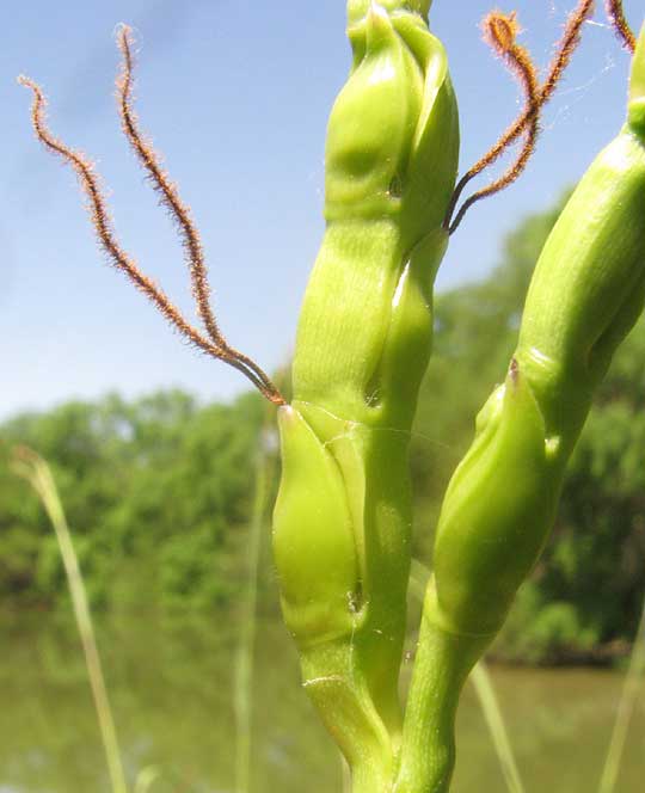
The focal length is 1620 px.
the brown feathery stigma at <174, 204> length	12 mm
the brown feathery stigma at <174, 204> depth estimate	52 mm
